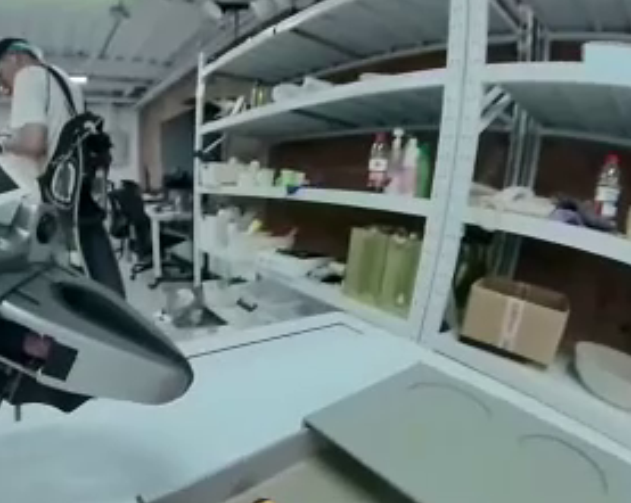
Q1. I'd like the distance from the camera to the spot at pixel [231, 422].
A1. 292 millimeters.

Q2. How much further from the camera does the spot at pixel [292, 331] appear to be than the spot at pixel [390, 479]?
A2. 356 millimeters.

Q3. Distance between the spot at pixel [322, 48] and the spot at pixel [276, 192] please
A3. 883 millimeters.

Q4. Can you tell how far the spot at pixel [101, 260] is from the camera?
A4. 1222 millimeters.

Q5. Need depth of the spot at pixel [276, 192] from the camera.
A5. 1749 millimeters.

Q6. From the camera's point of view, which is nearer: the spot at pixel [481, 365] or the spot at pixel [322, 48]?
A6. The spot at pixel [481, 365].

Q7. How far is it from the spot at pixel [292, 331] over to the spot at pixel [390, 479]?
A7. 367 millimeters.

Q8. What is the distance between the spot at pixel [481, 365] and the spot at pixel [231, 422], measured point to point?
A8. 910 millimeters.

